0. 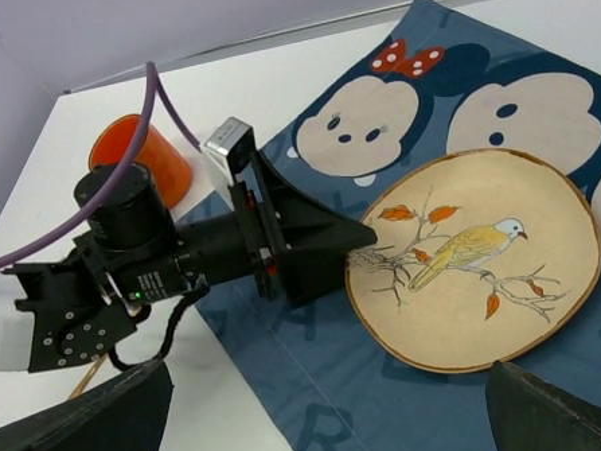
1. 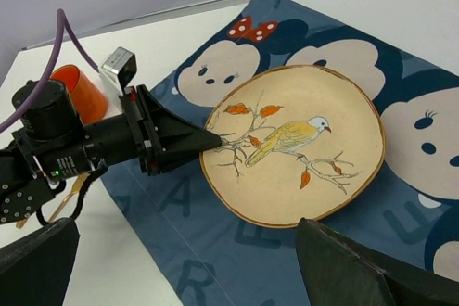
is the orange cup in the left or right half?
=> left
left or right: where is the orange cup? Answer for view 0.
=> left
